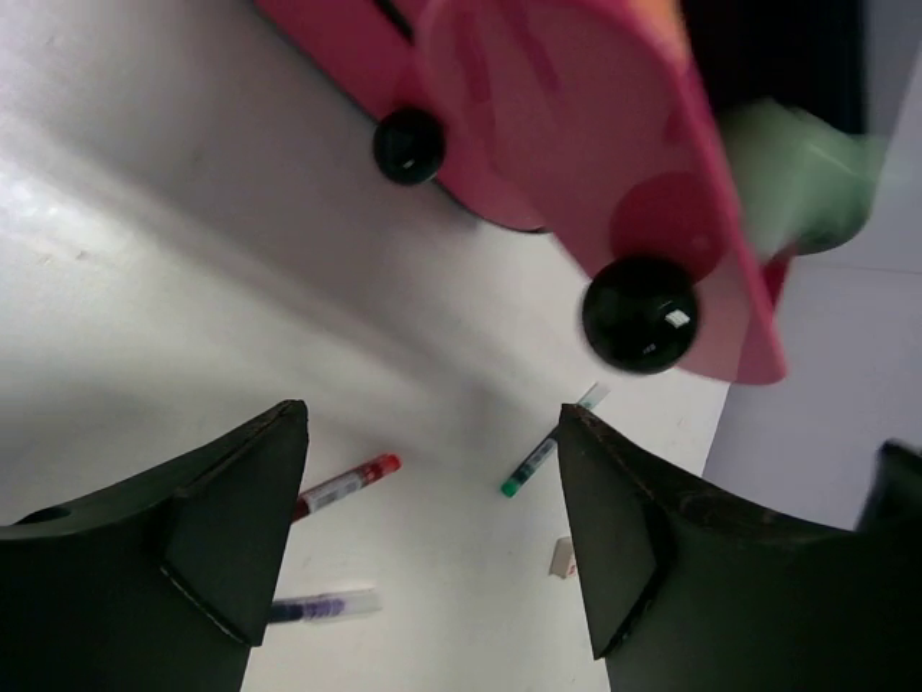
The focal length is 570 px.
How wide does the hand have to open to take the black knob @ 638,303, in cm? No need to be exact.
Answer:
3
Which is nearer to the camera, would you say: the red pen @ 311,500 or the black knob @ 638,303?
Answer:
black knob
